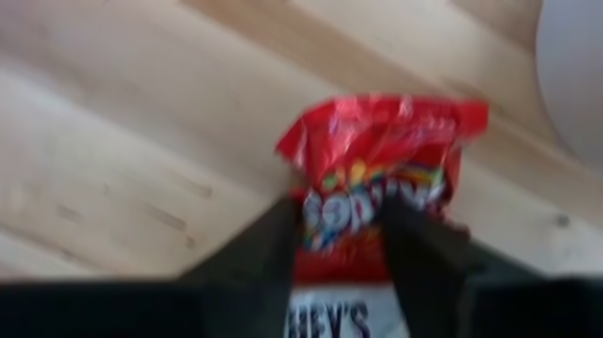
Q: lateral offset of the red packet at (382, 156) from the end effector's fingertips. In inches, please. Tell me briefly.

About 0.4 in to the right.

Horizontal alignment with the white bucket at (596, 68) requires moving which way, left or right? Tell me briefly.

Easy: right.

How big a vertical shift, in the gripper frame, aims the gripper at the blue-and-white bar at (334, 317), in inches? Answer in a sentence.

Nudge it 1.1 in down.

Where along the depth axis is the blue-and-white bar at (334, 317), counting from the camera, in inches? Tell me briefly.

About 4.0 in.

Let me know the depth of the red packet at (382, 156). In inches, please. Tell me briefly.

About 3.8 in.

